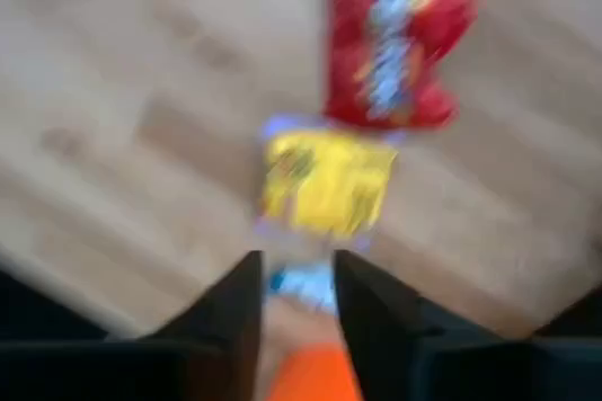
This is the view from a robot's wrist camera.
- Of the gripper's right or left sides in the wrist camera view, which one has the red sweet near [391, 56]?
- Right.
- A horizontal line sweeps down the photo from the top edge. Which of the red sweet near [391, 56] or the yellow sweet near [327, 186] does it touch first?
- The red sweet.
